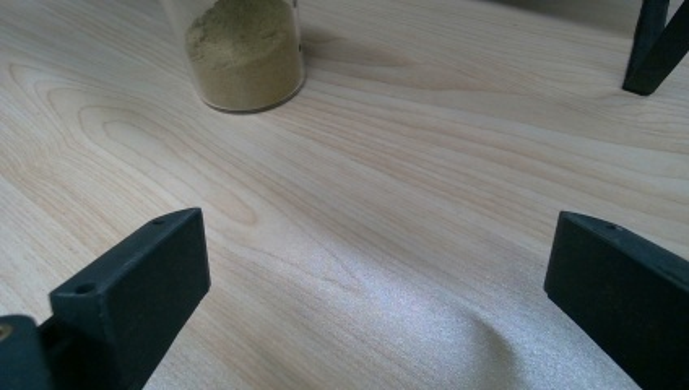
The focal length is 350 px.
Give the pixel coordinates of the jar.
(242, 52)
